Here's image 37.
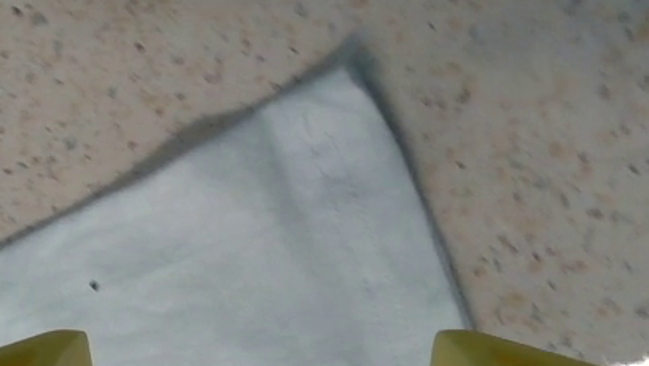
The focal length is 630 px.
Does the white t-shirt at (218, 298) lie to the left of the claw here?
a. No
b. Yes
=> b.
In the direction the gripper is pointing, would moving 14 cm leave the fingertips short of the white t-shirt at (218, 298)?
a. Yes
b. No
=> b.
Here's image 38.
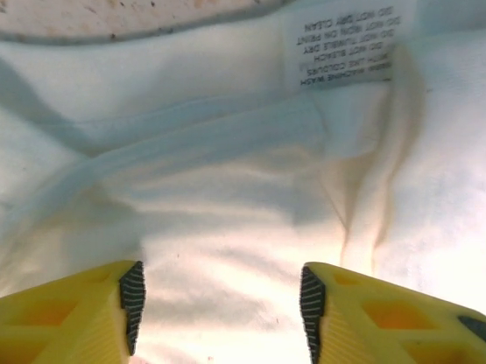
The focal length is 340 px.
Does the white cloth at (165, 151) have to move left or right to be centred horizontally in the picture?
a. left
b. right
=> b.
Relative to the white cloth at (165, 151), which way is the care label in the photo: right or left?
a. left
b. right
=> b.
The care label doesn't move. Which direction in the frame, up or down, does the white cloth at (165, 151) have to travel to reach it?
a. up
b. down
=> a.
